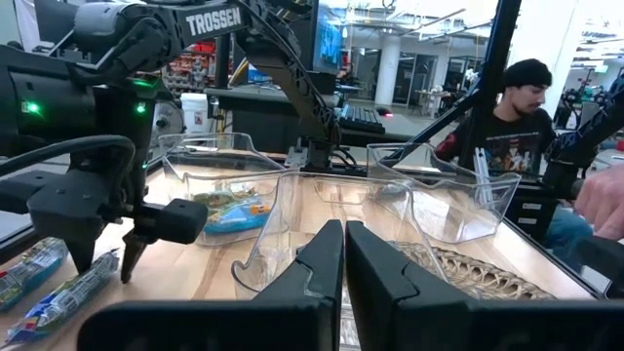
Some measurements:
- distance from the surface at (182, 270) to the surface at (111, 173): 17.3 centimetres
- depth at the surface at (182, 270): 39.2 centimetres
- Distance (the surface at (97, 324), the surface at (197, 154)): 63.9 centimetres
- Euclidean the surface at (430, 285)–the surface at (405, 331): 1.3 centimetres
